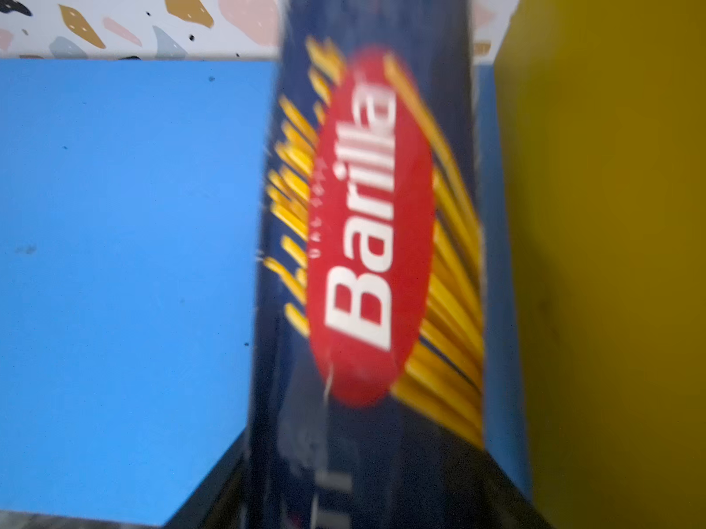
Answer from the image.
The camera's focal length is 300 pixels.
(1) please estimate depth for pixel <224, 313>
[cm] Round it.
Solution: 12
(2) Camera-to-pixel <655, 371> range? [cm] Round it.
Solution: 6
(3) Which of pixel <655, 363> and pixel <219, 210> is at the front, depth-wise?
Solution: pixel <655, 363>
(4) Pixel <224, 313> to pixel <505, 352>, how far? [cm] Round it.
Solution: 11
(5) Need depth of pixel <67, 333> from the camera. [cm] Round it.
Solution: 12
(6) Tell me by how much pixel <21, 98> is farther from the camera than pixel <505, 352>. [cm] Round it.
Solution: 4
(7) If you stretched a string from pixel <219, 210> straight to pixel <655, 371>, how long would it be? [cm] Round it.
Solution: 15
